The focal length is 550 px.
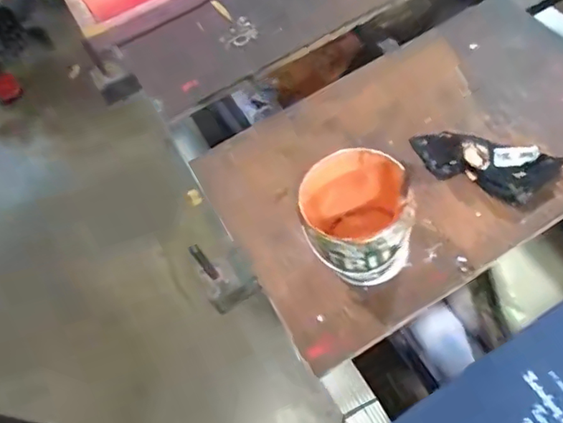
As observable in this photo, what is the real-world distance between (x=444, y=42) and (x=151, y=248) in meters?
1.380

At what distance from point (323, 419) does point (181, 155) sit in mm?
1110

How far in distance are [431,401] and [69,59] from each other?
2112 mm

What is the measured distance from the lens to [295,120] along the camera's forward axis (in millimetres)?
825

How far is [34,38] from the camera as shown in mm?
2462

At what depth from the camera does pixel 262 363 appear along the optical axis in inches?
57.97

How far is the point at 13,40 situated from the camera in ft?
8.036

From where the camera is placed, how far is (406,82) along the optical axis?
828mm

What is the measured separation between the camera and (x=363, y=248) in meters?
0.582

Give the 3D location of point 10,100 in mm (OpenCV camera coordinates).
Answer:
(-1041, -434, 2310)

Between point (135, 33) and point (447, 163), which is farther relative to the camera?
point (135, 33)

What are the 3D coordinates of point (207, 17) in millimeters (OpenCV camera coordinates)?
(-141, -386, 1123)

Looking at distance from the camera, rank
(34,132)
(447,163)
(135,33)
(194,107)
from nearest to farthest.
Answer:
(447,163)
(194,107)
(135,33)
(34,132)

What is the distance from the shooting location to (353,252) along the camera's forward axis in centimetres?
58.9

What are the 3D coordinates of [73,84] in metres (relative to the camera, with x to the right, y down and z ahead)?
(-0.766, -0.477, 2.189)

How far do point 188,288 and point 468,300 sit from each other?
1.075 metres

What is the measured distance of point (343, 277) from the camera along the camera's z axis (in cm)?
65.5

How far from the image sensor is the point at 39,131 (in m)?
2.349

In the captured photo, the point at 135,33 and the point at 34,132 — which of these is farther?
the point at 34,132

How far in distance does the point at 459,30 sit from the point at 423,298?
18.33 inches

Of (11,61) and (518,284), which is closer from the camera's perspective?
(518,284)

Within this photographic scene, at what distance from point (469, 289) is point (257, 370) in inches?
23.95

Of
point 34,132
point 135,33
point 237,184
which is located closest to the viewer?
point 237,184
